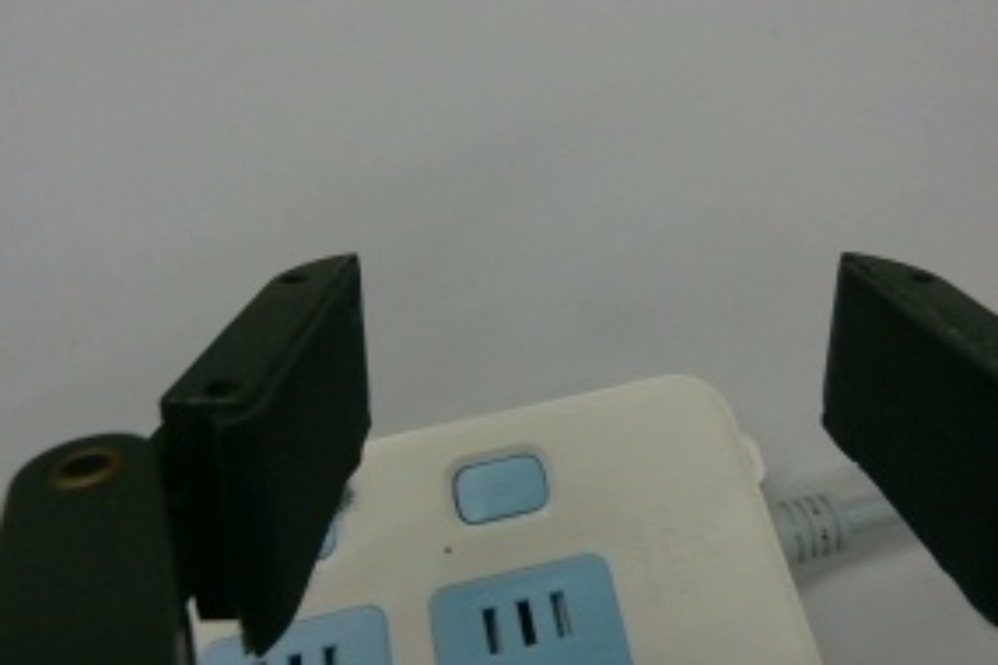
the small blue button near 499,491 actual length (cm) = 1.8
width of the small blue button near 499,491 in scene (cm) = 1.1
